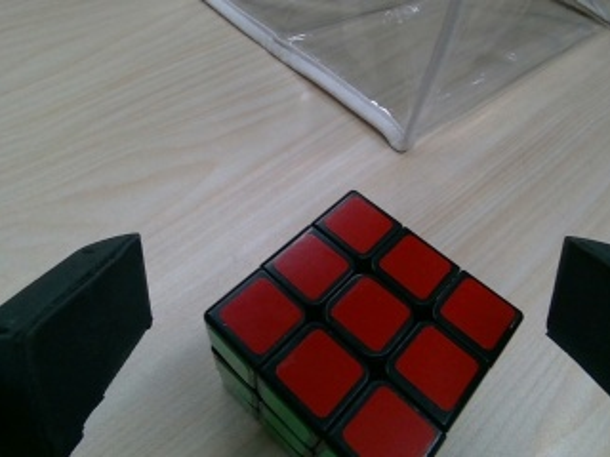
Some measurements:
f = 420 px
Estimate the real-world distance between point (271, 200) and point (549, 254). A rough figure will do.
5 inches.

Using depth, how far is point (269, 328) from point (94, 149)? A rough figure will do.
6 inches.

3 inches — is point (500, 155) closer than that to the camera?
No.

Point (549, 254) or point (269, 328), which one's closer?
Point (269, 328).

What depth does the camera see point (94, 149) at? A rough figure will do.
8 inches.

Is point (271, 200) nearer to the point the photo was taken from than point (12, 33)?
Yes.

